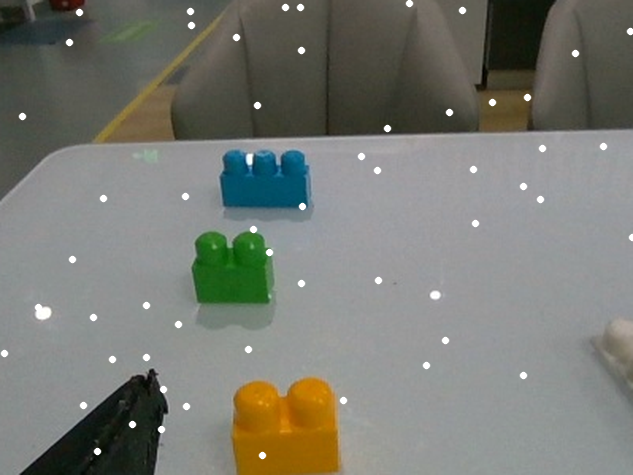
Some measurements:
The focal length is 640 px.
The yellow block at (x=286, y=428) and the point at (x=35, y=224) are 0.46 m apart.
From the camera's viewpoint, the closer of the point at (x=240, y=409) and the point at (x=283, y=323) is the point at (x=240, y=409).
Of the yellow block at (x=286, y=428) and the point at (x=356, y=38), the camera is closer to the yellow block at (x=286, y=428).
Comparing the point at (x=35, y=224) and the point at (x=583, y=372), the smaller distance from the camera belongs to the point at (x=583, y=372).
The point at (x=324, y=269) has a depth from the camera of 0.60 m.
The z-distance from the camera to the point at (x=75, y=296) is 0.58 m.
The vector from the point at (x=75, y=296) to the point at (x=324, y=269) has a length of 0.23 m.
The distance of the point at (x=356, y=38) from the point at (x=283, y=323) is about 0.57 m.
